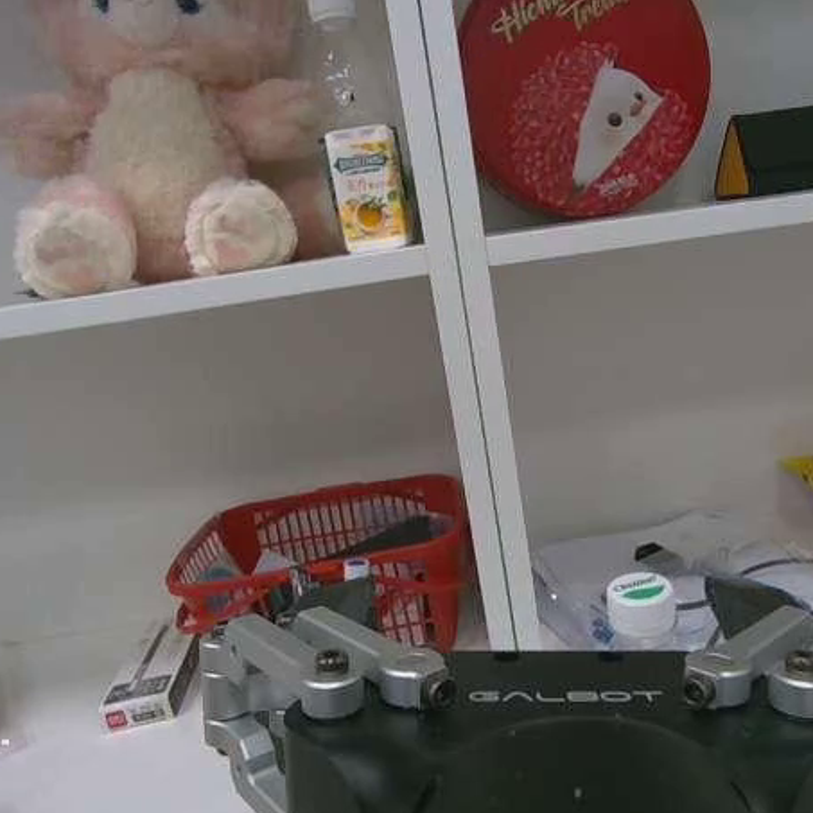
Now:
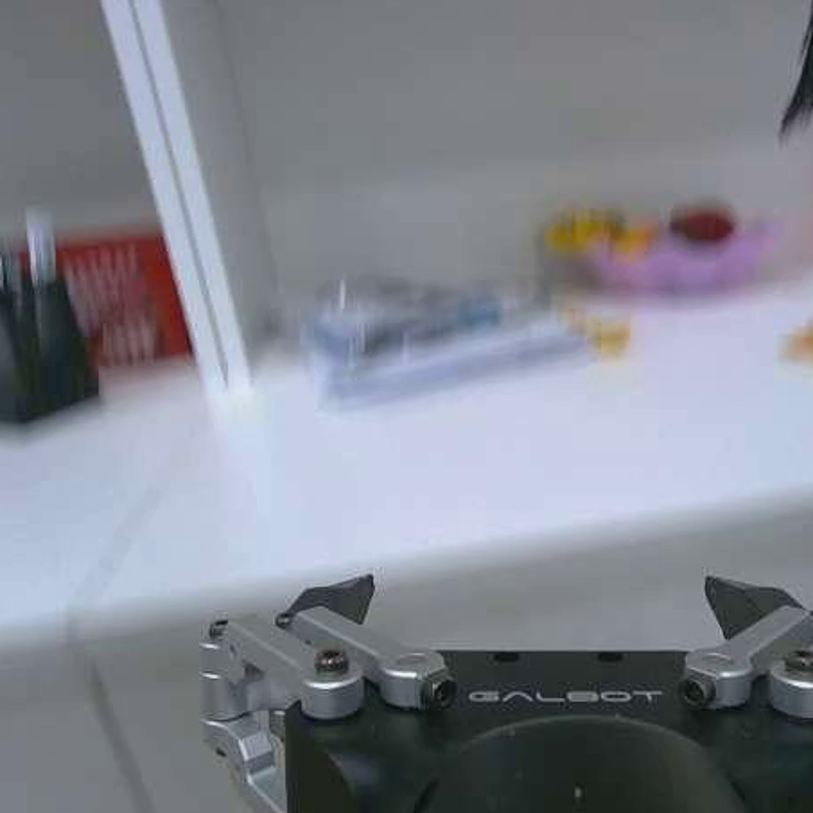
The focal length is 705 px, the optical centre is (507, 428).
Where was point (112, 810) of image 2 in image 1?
out of view
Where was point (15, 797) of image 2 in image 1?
out of view
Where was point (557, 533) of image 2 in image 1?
out of view
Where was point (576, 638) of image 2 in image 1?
out of view
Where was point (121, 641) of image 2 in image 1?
out of view
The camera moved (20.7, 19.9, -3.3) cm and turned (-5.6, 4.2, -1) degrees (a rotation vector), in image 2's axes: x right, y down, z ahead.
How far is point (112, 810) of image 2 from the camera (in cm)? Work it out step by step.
Match in image 1: out of view, so can't triangulate
Estimated depth ≈ 30.0 cm
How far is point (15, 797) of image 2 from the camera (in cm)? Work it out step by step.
Match in image 1: out of view, so can't triangulate
Estimated depth ≈ 28.9 cm
